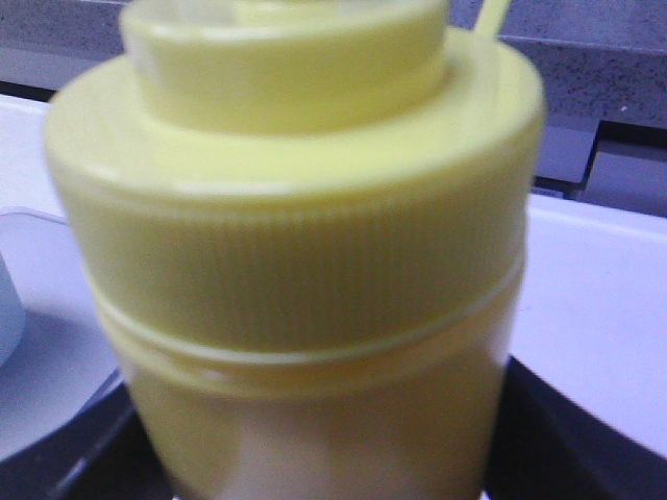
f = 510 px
The 3D distance between the surface at column 632, row 460 and the surface at column 628, row 121 comes to 25.7 cm.
In camera coordinates, the surface at column 486, row 75 has a depth of 7.8 cm.
From the lens, the surface at column 632, row 460 is about 6.5 cm away.
In this image, the depth of the surface at column 197, row 171 is roughly 5.5 cm.
Between the surface at column 398, row 226 and the surface at column 628, row 121, the one that lies farther from the camera is the surface at column 628, row 121.
Measured from the camera, the surface at column 236, row 347 is 6.0 cm away.
The estimated depth of the surface at column 459, row 180 from the camera is 6.4 cm.
Between the surface at column 398, row 226 and the surface at column 197, row 171, the distance is 2.2 cm.
